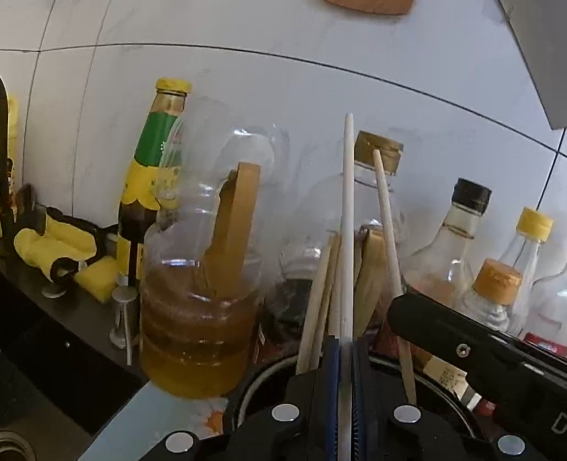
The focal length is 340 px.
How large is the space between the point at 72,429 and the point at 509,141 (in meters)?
0.63

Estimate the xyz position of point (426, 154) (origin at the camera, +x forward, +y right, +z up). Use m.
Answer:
(0.296, 0.132, 0.075)

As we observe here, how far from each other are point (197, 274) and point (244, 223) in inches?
2.29

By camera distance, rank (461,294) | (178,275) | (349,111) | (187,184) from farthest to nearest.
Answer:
(187,184) > (349,111) > (178,275) > (461,294)

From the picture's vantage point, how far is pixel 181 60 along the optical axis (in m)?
0.35

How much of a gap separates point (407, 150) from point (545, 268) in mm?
193

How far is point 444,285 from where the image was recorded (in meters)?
0.25

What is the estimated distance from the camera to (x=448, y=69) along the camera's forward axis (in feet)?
0.88

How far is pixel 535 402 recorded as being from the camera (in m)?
0.06

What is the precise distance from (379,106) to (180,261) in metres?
0.23

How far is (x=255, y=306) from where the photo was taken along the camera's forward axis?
278 millimetres

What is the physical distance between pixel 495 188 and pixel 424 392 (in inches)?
9.17

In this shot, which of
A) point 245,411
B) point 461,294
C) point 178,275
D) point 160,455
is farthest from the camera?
point 178,275

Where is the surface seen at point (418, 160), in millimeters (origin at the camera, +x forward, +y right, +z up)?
(300, 125, 69)

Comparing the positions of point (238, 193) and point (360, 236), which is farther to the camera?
point (238, 193)

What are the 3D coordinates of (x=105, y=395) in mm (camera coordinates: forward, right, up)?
(318, -213, -178)

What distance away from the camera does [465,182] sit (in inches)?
9.54

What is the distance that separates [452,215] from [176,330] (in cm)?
24.6

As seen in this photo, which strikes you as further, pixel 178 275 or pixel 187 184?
pixel 187 184

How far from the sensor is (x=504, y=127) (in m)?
0.26

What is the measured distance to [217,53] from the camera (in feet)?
1.11

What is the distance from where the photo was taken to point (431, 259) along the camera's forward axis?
0.867 ft

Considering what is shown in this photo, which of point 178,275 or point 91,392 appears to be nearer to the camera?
point 178,275
